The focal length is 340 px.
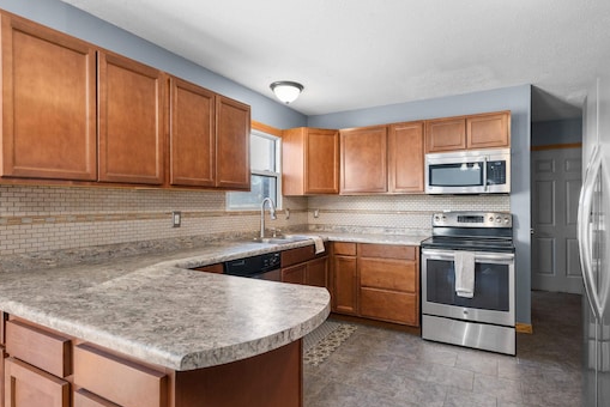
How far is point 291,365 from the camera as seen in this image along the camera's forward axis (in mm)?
1173

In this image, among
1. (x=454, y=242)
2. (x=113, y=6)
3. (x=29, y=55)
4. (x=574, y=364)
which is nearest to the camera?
(x=29, y=55)

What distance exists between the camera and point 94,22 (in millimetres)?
2265

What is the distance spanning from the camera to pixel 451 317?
301 centimetres

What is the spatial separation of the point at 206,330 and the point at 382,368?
2143mm

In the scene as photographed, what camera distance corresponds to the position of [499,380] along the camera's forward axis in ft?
7.86

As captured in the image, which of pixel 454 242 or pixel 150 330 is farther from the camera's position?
pixel 454 242

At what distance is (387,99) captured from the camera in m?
3.91

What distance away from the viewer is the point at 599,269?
122 centimetres

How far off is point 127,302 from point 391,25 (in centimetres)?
221

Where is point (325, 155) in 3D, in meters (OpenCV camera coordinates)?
(0.26, -0.59, 4.05)

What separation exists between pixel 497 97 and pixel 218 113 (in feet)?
9.38

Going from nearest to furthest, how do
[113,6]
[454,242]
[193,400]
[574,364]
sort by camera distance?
[193,400], [113,6], [574,364], [454,242]

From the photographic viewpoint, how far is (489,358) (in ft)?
9.02

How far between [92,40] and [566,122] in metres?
5.68

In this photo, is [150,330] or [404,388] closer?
[150,330]

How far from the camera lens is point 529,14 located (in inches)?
80.8

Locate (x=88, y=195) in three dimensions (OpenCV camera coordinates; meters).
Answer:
(-1.36, -0.05, 2.23)

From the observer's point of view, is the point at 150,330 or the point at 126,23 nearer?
the point at 150,330

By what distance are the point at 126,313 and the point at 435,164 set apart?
10.2 feet

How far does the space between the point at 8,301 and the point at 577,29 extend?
3.47 meters

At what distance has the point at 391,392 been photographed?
2.28m

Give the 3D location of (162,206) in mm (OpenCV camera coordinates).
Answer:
(-1103, 21, 2731)
